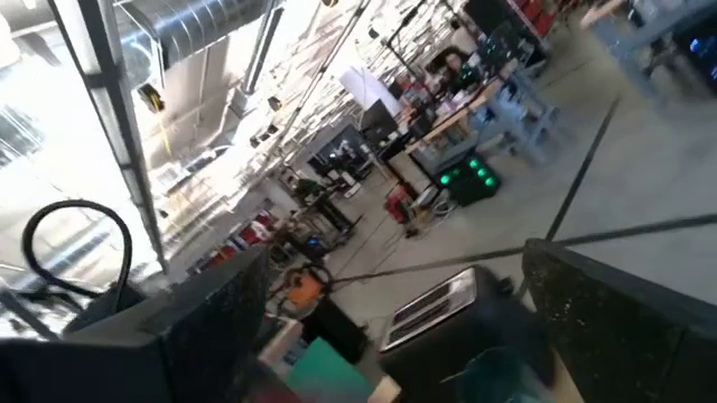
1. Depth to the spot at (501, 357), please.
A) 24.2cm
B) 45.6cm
B)
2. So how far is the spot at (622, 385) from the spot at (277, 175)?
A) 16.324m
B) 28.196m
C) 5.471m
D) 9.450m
C)
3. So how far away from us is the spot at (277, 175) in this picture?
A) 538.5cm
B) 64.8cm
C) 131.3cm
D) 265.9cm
A)
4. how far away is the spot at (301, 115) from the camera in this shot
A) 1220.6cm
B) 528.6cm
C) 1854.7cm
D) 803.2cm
B)
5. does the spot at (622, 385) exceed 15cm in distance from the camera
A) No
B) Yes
A)
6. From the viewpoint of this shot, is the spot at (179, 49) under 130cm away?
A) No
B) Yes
A)
